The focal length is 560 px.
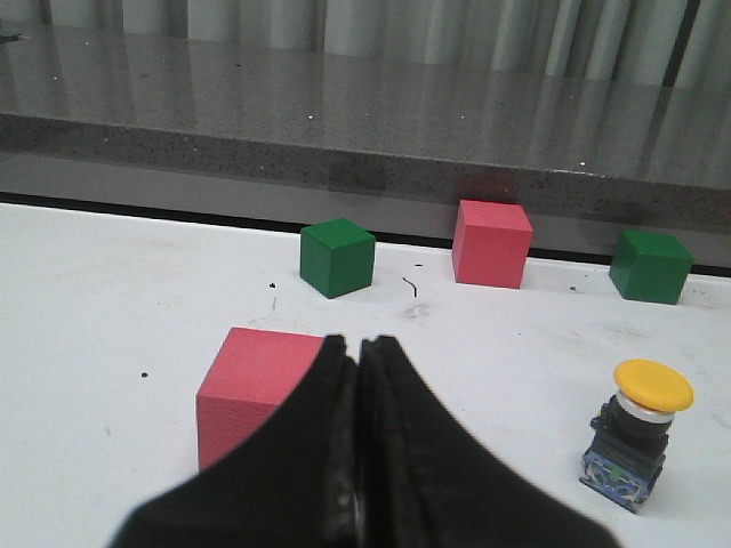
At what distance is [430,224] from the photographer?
1.892 feet

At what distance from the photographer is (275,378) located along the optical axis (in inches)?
11.37

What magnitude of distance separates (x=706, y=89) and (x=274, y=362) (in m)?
1.140

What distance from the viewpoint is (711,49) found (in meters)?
1.085

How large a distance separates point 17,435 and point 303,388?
0.999 ft

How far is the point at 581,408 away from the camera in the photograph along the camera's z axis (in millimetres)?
382

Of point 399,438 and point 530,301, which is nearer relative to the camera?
point 399,438

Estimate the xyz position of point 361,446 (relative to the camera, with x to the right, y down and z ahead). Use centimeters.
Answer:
(-0.1, 3.7, 10.5)

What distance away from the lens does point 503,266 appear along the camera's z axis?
50.8cm

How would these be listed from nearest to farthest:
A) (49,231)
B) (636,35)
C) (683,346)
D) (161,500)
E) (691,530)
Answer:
(161,500)
(691,530)
(683,346)
(49,231)
(636,35)

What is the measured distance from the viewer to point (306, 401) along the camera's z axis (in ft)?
0.296

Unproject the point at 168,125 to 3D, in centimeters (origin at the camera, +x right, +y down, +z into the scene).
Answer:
(-19.9, -12.4, 56.7)

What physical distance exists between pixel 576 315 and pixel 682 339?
8.4cm

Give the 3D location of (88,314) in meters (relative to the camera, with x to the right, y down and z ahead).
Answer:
(-0.212, 0.050, 0.431)

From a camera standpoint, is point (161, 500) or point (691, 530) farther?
point (691, 530)

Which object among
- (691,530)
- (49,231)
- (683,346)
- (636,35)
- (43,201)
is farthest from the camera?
(636,35)

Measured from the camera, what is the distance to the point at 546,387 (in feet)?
1.310

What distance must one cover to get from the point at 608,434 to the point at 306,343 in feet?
0.570

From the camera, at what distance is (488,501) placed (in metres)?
0.064

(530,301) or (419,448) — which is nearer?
(419,448)

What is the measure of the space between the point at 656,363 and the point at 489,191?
0.272 metres

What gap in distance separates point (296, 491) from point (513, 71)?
3.832ft

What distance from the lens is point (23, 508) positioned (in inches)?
11.05
